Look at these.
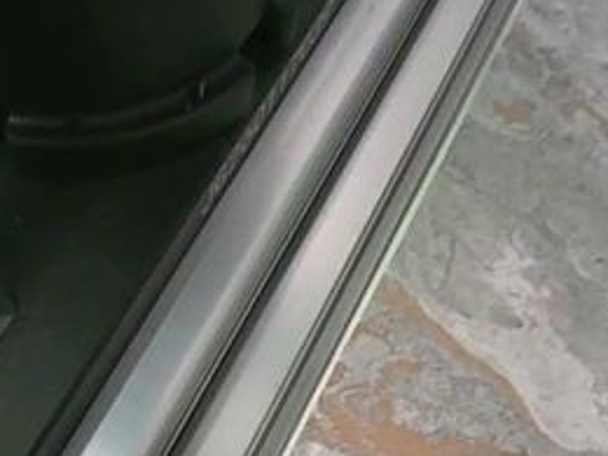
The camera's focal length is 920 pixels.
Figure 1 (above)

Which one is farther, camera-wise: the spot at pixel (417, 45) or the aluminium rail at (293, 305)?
spot at pixel (417, 45)
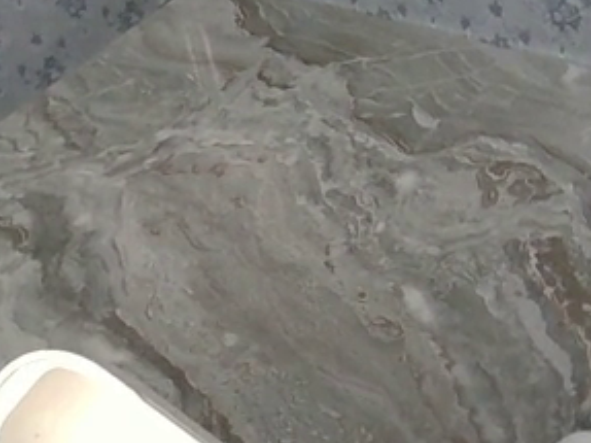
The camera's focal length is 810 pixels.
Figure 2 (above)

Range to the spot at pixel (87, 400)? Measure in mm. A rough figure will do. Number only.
103
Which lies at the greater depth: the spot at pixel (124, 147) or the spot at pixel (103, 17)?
spot at pixel (103, 17)
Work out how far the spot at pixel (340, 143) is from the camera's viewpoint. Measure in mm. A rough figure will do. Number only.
610
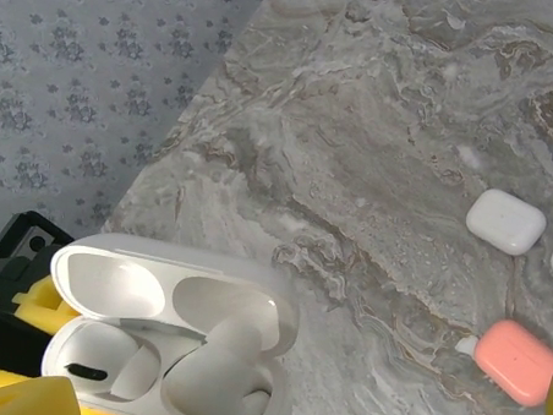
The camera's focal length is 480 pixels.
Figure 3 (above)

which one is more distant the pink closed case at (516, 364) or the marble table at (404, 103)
marble table
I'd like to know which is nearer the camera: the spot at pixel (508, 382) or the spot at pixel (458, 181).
spot at pixel (508, 382)
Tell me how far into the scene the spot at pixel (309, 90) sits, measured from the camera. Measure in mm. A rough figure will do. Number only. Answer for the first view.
145
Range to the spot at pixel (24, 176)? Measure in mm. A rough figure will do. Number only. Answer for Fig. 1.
120
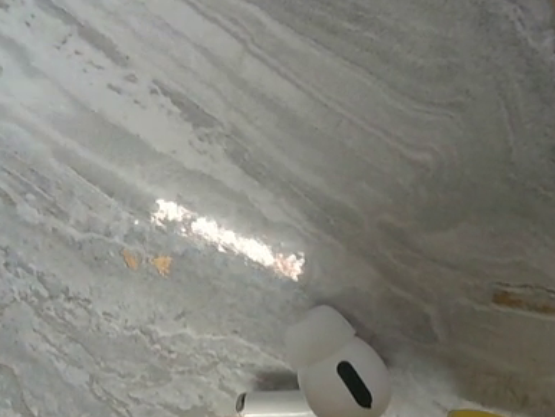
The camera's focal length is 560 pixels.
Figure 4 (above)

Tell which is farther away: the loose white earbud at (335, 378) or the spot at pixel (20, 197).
spot at pixel (20, 197)
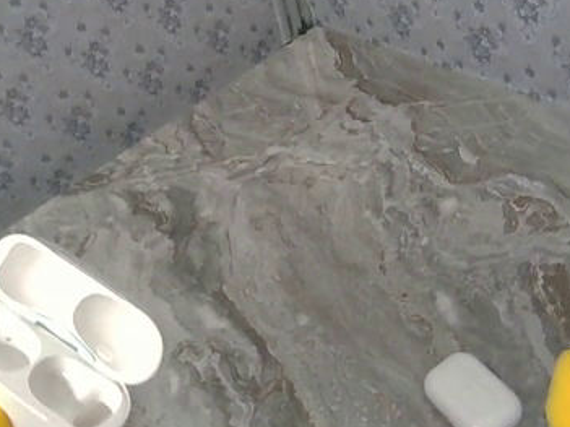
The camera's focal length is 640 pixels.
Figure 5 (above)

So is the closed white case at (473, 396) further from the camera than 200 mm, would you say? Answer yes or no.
yes
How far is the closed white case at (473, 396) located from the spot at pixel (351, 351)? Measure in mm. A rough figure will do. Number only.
99
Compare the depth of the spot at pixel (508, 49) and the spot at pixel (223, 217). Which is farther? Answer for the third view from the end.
spot at pixel (223, 217)
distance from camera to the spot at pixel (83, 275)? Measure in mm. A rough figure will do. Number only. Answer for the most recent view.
182
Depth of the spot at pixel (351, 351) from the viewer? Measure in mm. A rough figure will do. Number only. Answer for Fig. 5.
506
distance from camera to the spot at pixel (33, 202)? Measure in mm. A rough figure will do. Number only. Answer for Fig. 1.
118
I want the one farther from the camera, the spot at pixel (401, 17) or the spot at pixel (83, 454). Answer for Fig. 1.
spot at pixel (401, 17)
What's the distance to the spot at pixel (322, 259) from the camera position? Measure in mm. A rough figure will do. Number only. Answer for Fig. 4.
103
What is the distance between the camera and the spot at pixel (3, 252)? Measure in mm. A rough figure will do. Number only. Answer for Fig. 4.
132
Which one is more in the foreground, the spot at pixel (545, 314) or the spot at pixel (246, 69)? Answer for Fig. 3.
spot at pixel (545, 314)
